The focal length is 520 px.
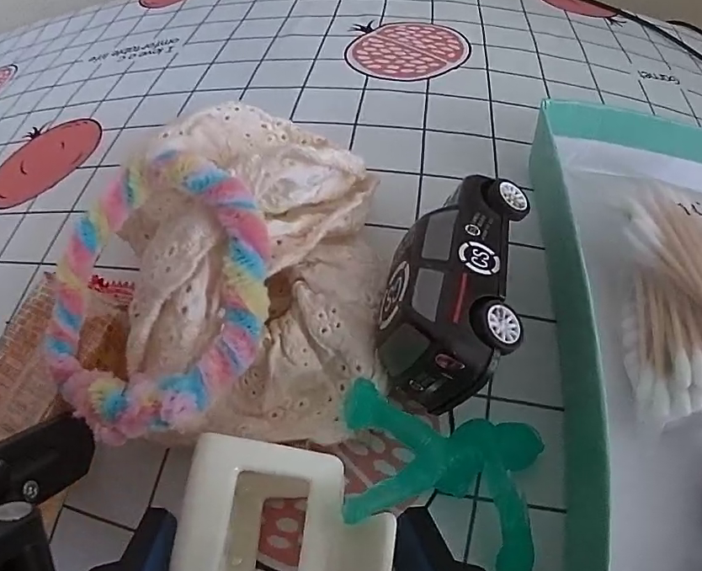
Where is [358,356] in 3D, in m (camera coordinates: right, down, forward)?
(0.002, 0.018, 0.134)

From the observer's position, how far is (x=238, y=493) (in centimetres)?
10.3

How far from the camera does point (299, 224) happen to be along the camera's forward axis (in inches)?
5.51

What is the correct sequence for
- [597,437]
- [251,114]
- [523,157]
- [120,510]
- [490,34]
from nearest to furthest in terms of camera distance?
[597,437], [120,510], [251,114], [523,157], [490,34]

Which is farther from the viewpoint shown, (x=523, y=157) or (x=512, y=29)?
(x=512, y=29)

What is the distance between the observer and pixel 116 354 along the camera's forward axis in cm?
13.2

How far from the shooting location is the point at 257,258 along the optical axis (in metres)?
0.123

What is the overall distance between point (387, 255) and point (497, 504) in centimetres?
8.8

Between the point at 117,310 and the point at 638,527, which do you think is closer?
the point at 638,527

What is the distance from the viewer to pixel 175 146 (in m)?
0.149

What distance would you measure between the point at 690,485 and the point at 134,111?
0.934 feet

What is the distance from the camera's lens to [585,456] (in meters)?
0.112

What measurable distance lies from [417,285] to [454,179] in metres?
0.085

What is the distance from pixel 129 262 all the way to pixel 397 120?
4.95 inches

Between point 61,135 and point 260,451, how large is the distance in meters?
0.228

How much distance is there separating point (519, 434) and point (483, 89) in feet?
0.557

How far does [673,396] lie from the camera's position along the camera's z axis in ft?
0.365

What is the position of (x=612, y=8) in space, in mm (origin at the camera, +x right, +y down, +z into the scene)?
(189, -204, 297)

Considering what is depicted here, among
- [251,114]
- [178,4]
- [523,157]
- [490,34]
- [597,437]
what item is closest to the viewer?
[597,437]

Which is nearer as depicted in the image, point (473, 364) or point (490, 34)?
point (473, 364)

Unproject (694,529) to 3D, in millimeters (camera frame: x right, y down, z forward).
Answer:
(99, 60, 110)

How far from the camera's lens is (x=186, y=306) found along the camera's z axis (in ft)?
0.397

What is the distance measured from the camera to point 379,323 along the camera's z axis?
0.449ft
